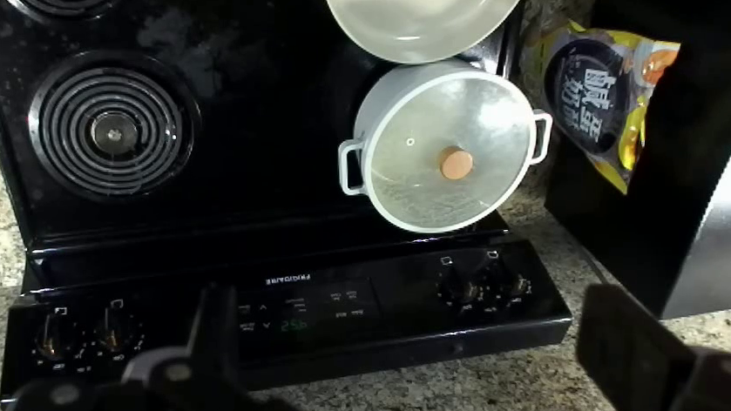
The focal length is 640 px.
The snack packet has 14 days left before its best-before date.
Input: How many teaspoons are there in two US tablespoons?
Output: There are six teaspoons in two US tablespoons.
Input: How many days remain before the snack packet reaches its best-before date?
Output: 14 days
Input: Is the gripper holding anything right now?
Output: No, the gripper doesn't appear to be holding anything.
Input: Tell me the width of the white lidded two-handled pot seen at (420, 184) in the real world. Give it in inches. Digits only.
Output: 9.6
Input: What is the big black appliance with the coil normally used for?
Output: It is a stove, normally used for cooking and heating food.
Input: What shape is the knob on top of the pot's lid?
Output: The knob on the lid is round.
